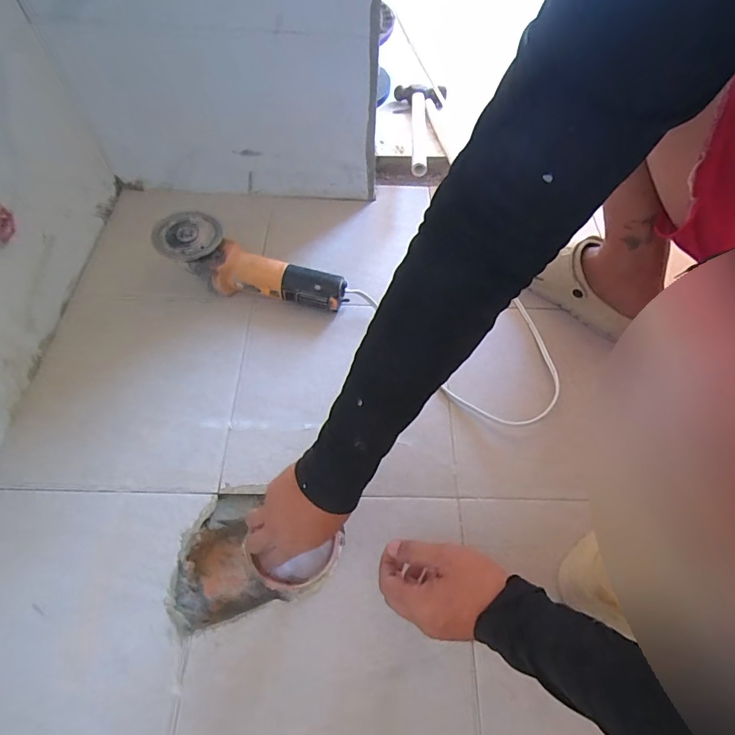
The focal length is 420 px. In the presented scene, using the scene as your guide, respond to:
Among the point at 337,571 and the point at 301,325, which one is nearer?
the point at 337,571

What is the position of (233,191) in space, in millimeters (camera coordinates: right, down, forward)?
(-238, -313, 746)

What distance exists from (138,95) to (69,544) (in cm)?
58.4

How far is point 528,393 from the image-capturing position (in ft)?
1.92

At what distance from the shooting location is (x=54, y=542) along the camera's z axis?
463mm

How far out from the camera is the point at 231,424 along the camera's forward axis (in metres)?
0.55

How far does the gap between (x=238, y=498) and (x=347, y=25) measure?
615 millimetres

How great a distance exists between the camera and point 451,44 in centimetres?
130.2

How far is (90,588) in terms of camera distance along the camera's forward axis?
44.6cm

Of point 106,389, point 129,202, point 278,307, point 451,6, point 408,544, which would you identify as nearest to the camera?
point 408,544

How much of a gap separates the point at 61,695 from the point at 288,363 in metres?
0.42

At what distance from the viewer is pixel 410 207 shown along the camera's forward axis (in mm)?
745

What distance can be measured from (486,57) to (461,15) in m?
0.18

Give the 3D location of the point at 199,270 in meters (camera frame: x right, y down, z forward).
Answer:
(-0.237, -0.136, 0.590)

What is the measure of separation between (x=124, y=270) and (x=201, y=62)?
31.1 cm

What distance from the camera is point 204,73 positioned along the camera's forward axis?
1.869 ft

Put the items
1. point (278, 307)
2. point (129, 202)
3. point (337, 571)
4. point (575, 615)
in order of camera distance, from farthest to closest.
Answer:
1. point (129, 202)
2. point (278, 307)
3. point (337, 571)
4. point (575, 615)

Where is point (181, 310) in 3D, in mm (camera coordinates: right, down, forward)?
(-281, -85, 635)

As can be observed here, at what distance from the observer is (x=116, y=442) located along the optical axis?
527mm

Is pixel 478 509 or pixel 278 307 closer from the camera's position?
pixel 478 509

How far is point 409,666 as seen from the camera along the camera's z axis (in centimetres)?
42.5

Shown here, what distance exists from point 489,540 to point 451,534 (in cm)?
4.4

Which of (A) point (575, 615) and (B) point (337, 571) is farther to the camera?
(B) point (337, 571)
